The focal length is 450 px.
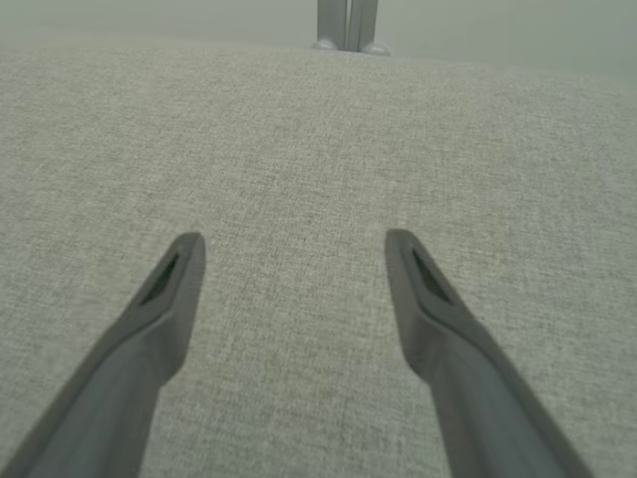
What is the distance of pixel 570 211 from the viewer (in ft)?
0.605

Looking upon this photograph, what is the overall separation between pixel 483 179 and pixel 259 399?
12.9 centimetres

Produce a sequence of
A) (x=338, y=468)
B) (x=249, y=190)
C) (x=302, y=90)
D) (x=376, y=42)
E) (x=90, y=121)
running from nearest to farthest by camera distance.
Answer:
(x=338, y=468) → (x=249, y=190) → (x=90, y=121) → (x=302, y=90) → (x=376, y=42)

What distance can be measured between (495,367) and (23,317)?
0.143 m

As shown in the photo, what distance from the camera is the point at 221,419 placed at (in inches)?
4.96

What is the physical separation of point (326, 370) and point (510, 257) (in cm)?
7.9

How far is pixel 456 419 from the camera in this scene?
0.074m

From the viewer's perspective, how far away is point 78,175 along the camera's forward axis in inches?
7.42

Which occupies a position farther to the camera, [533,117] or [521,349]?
[533,117]

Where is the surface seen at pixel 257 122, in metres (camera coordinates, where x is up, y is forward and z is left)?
(0.057, 0.219, 0.030)

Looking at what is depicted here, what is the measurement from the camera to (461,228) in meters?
0.175

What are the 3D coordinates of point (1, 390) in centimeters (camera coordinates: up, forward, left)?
(-4.5, 12.7, 9.4)

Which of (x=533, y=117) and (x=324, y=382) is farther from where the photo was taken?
(x=533, y=117)

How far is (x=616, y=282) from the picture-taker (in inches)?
6.39

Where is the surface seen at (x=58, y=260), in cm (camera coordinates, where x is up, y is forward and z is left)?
(-0.8, 15.7, 9.5)

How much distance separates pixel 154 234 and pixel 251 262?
1.58 inches

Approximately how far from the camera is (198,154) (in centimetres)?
20.0

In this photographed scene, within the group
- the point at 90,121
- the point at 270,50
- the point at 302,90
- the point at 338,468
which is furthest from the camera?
the point at 270,50

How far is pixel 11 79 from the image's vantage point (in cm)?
25.0

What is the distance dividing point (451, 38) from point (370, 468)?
54.2cm

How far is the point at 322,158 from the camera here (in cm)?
20.1

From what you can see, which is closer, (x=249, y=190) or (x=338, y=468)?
(x=338, y=468)

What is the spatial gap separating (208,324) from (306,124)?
11.6cm
